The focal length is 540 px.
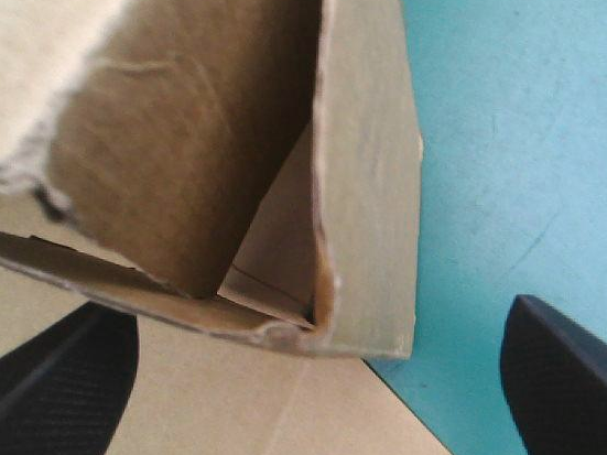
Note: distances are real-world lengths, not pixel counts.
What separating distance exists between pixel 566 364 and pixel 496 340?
15.1 centimetres

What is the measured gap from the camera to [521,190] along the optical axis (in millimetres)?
243

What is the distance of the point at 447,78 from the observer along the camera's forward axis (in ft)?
0.847

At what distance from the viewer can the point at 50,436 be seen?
89 millimetres

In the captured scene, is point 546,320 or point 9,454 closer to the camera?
point 9,454

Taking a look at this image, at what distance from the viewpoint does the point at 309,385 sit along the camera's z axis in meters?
0.259

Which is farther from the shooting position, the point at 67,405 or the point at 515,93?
the point at 515,93

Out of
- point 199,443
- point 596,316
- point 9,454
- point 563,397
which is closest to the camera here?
point 9,454

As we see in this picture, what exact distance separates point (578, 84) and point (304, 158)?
131 mm

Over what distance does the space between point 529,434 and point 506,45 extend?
0.643 feet

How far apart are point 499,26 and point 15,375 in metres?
0.247

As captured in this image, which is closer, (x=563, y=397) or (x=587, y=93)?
(x=563, y=397)

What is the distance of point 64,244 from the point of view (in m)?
0.307

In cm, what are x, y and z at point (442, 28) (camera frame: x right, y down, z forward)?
(6.8, -9.8, 26.2)

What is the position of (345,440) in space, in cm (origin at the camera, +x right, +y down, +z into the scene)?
(1.9, 9.4, 25.2)

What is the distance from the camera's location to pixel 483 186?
0.248 m

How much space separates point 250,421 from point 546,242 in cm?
15.8

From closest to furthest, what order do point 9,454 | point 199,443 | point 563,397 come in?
point 9,454 → point 563,397 → point 199,443

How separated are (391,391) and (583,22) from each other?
18.9 cm

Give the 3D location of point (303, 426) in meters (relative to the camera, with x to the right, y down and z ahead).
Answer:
(0.000, 0.091, 0.258)

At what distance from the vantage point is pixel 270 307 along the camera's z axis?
0.882 feet

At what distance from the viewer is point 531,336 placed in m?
0.108

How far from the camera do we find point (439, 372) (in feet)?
0.803
